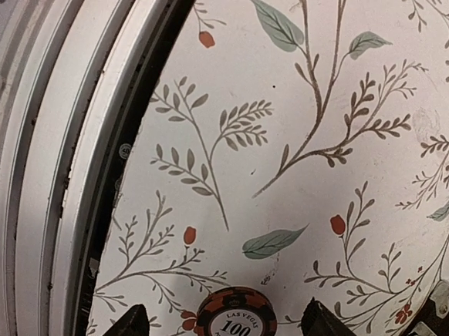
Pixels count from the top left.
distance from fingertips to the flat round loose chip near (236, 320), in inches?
1 inch.
